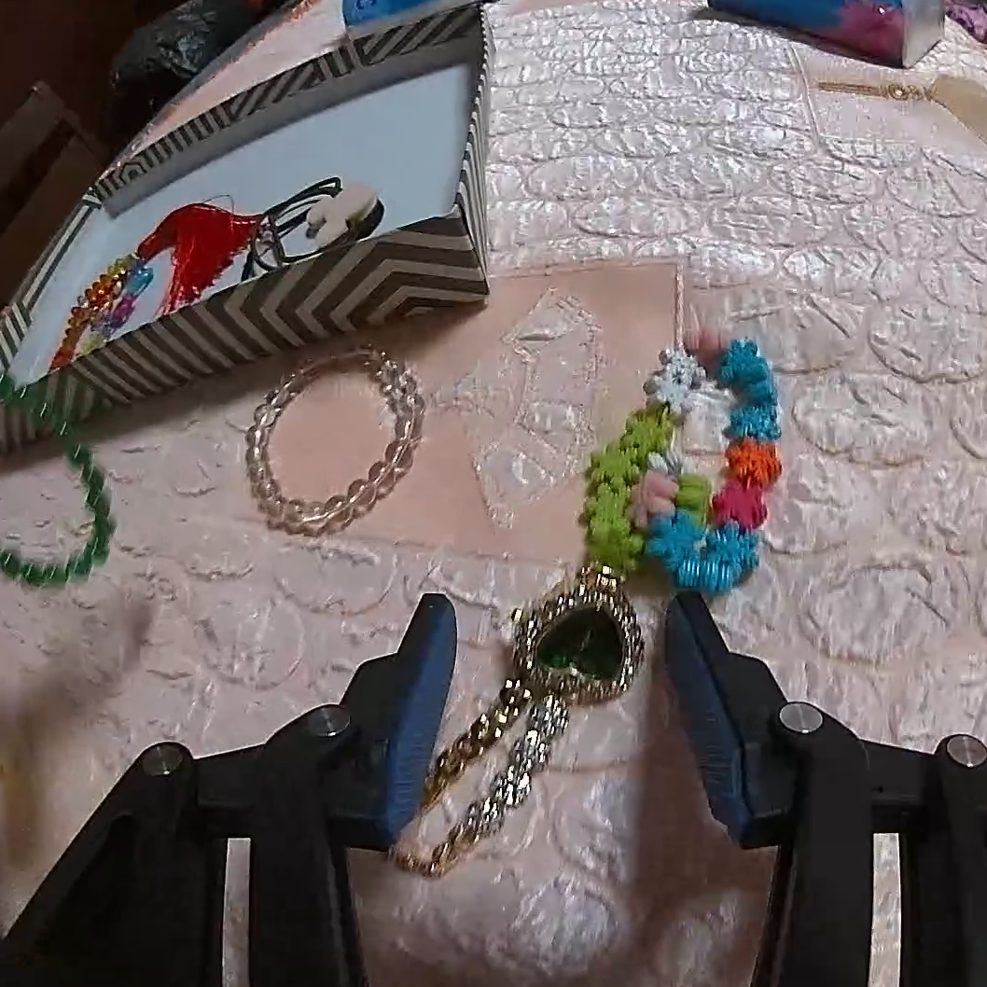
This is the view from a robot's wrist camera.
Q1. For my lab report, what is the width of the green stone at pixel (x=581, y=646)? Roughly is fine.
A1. About 18 mm.

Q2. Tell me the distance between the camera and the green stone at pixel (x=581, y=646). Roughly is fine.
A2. About 125 mm.

